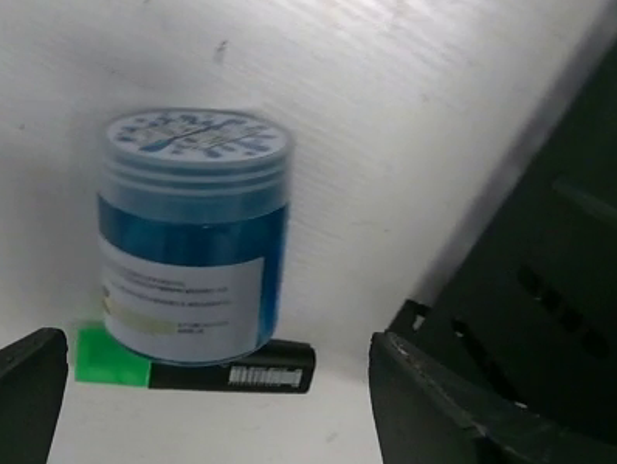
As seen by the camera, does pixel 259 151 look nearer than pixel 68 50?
Yes

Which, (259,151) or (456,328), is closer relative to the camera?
(259,151)

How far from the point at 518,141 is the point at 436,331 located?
0.269 ft

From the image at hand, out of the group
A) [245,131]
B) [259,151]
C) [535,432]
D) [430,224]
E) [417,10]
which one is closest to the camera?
[535,432]

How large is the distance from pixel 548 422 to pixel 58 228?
0.648ft

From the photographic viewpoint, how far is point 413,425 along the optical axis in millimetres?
113

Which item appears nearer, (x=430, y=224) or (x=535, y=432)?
(x=535, y=432)

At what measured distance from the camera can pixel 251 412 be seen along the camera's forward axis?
289mm

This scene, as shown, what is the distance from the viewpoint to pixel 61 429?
0.274 m

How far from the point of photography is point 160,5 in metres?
0.209

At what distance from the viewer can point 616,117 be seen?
8.21 inches

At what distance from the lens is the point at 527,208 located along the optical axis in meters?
0.228

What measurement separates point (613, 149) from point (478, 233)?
0.244 feet

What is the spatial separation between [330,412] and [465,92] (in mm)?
158

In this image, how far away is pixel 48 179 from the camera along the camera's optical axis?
0.225 metres

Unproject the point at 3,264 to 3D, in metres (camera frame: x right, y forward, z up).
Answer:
(-0.124, 0.235, -0.013)

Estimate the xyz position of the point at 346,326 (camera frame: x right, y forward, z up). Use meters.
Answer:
(0.017, 0.278, -0.043)

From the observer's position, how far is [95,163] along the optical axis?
226mm

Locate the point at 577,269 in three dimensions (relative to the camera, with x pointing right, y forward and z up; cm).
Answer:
(8.2, 19.7, -1.2)

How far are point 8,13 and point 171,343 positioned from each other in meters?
0.125

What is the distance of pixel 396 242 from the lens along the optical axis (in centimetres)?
26.4

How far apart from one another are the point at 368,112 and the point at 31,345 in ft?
0.515

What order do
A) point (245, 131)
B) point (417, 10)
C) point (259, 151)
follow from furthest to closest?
1. point (417, 10)
2. point (245, 131)
3. point (259, 151)
